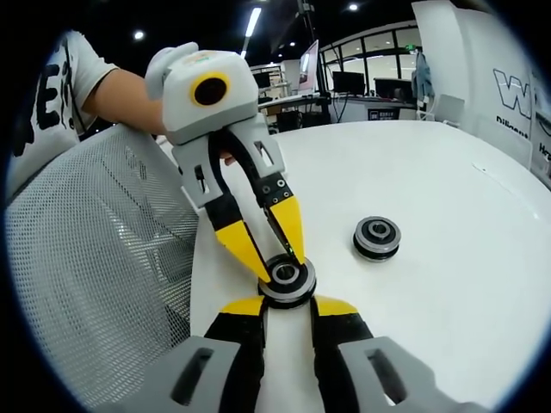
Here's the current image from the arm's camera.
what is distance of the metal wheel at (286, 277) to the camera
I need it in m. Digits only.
0.122
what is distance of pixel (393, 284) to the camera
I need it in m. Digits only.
0.115
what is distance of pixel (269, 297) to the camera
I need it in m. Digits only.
0.115
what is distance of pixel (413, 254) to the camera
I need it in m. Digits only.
0.130
